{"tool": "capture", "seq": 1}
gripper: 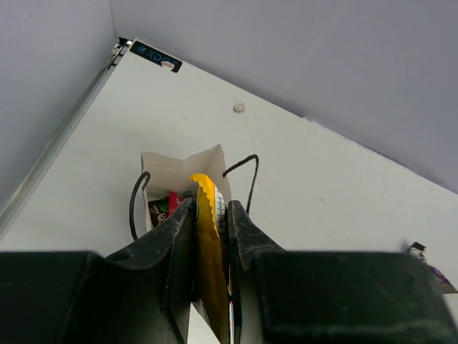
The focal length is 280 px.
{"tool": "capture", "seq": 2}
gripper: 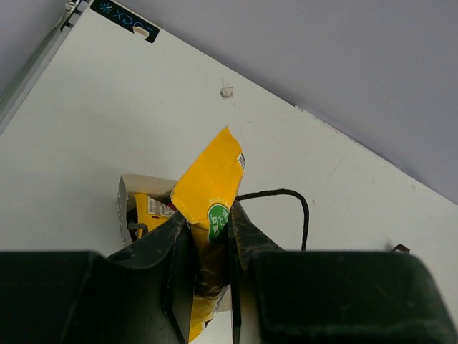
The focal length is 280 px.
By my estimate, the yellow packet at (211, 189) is 11.3 cm from the camera.
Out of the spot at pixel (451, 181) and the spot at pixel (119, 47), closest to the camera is the spot at pixel (119, 47).
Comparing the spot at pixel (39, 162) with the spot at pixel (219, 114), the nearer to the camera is the spot at pixel (39, 162).
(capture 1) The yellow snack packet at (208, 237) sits 10.7 cm from the camera.
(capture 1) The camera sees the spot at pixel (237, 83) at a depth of 64.0 cm.
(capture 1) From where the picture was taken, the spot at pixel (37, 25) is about 38.8 cm away.
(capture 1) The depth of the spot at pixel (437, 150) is 59.5 cm.
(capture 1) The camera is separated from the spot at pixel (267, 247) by 8.3 cm.
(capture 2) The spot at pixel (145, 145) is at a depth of 44.7 cm.
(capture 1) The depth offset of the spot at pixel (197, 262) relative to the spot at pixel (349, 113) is -50.6 cm.
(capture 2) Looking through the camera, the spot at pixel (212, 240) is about 11.1 cm away.
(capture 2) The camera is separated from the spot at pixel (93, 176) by 41.0 cm.
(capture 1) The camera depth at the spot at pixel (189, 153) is 55.8 cm.
